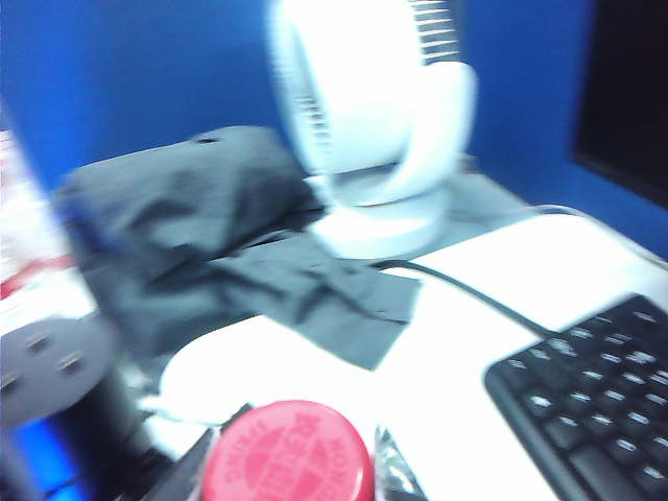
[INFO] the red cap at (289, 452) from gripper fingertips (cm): 1
